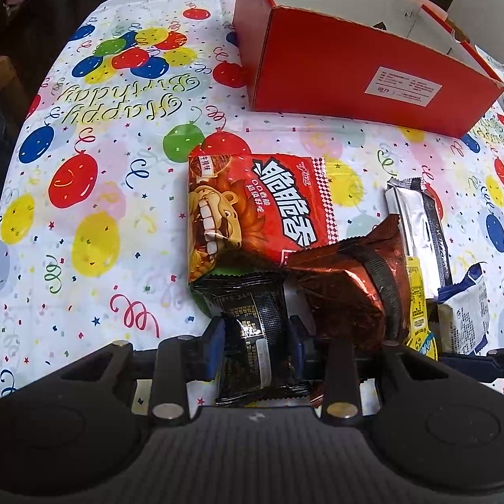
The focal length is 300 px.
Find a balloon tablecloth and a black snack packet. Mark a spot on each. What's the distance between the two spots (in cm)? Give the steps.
Balloon tablecloth: pixel (81, 187), depth ~ 20.0 cm
Black snack packet: pixel (251, 326), depth ~ 14.7 cm
Difference across the image ~ 16.1 cm
Depth difference = 20.0 - 14.7 = 5.3 cm
Distance = sqrt(difference across the image**2 + depth difference**2) = sqrt(16.1**2 + 5.3**2) = 16.9 cm
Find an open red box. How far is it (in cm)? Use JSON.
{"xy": [338, 68], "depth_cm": 20.7}
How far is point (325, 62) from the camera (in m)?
0.200
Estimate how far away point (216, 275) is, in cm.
17.1
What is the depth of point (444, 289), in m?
0.173
